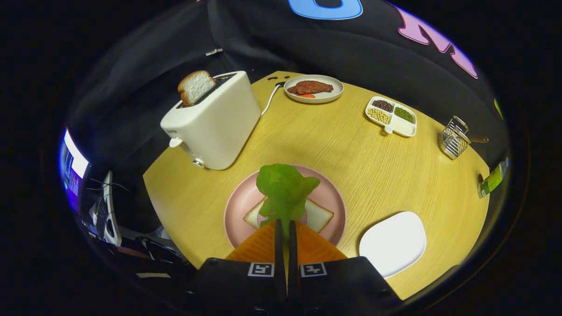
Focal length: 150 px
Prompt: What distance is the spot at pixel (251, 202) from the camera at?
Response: 26.6 centimeters or so.

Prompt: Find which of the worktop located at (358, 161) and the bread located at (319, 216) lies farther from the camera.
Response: That's the worktop.

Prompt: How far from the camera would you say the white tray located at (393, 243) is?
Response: 17.1 centimeters or so.

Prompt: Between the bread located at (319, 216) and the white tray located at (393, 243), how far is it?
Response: It comes to 16.0 centimeters.

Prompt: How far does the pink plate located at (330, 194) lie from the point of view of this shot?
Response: Estimated at 24.9 centimeters.

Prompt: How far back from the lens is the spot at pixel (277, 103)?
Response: Its depth is about 47.2 centimeters.

